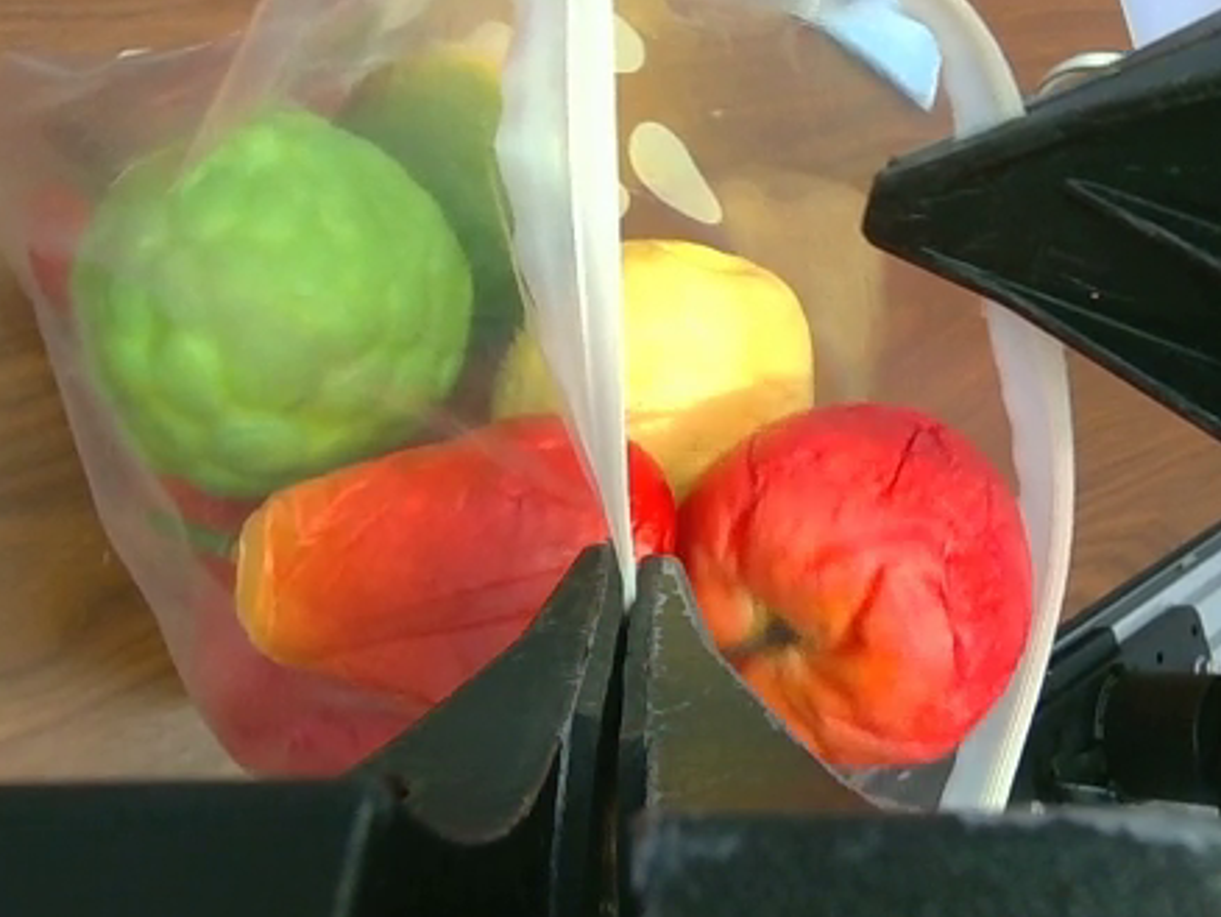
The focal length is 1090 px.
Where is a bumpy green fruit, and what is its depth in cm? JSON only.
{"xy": [271, 299], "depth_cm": 20.0}
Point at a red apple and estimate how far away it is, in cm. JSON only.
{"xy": [871, 567], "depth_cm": 18.1}
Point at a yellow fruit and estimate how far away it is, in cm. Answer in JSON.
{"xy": [670, 352], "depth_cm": 21.9}
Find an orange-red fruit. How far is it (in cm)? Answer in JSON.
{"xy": [411, 567], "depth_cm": 18.6}
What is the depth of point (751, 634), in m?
0.188
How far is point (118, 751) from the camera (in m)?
0.305
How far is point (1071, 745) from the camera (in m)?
0.531
